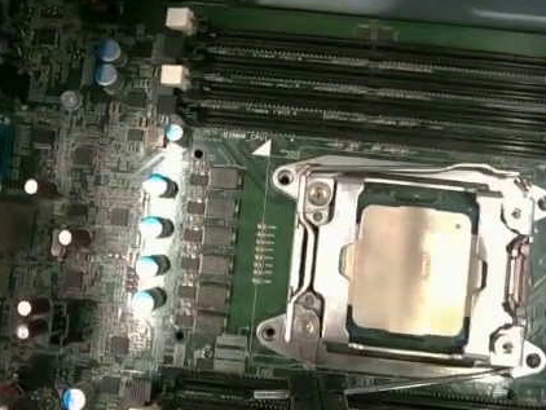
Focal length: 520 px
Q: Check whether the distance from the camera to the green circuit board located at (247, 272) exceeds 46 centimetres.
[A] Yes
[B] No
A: B
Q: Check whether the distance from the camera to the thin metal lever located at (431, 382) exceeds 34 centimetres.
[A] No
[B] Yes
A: A
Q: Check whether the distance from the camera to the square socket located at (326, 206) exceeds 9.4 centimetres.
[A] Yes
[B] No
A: A
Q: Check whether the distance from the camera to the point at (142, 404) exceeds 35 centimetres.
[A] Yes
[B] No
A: B
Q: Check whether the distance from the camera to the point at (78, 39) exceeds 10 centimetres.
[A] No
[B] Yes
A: B
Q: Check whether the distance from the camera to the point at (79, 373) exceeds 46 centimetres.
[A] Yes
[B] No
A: B
